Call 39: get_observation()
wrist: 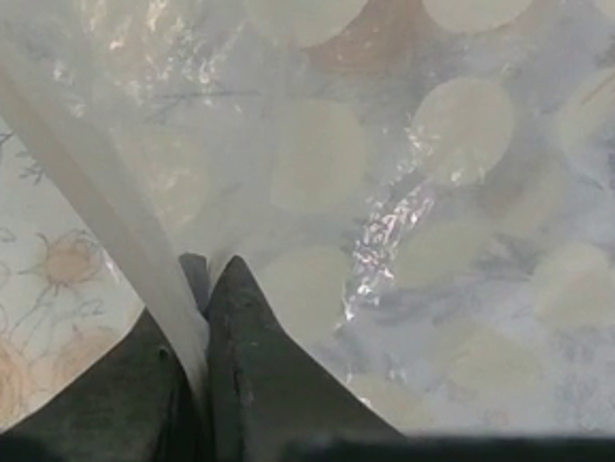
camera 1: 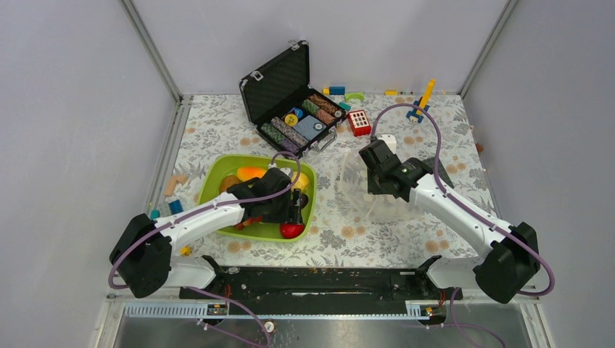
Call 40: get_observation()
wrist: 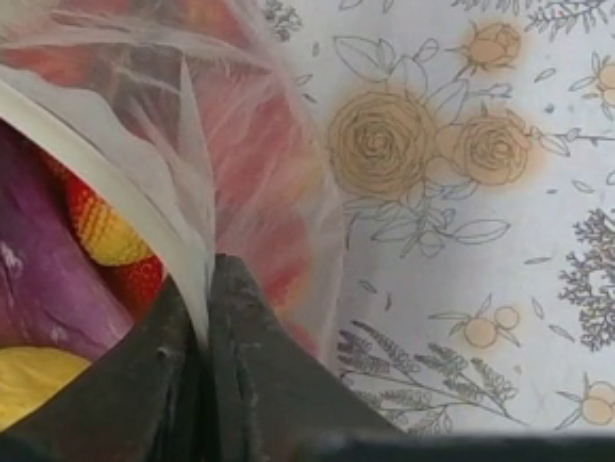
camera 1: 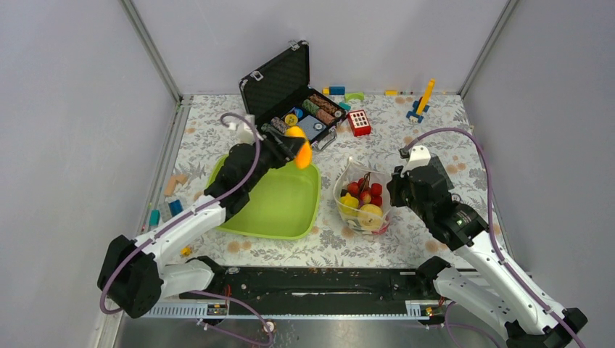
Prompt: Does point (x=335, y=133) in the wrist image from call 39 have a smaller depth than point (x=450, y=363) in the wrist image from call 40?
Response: yes

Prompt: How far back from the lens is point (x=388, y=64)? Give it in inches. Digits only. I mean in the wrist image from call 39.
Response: 11.1

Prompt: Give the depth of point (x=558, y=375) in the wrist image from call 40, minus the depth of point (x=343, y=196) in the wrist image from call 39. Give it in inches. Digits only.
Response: 1.9

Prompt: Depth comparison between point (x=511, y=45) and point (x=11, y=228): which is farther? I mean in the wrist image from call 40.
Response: point (x=511, y=45)

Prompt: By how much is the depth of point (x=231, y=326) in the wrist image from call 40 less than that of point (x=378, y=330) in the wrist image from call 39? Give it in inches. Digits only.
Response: 7.7

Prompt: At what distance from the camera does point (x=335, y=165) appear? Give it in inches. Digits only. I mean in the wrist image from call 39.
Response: 11.4

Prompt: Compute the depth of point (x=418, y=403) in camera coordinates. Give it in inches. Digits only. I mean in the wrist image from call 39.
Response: 12.4

